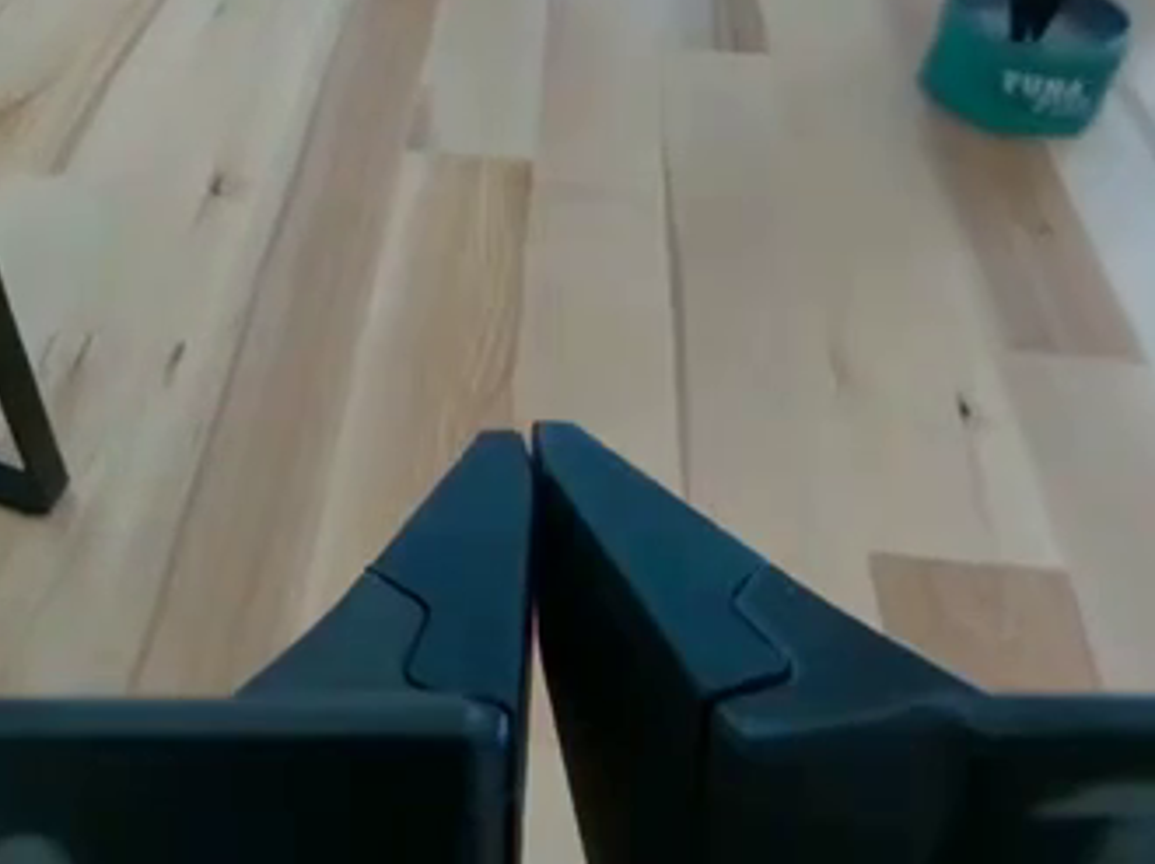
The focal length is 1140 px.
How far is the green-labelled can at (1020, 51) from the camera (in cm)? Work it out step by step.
Physical size ≈ 5.8 cm
Edge pixels: (938, 22), (1106, 83)
Size in the image = √((1106 - 938)² + (83 - 22)²) = 179 px
Depth = focal length · physical size / size in the image = 1140 · 5.8 / 179 = 36.9 cm
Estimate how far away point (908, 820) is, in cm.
3.9
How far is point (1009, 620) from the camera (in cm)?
25.6
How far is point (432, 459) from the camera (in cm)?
28.9
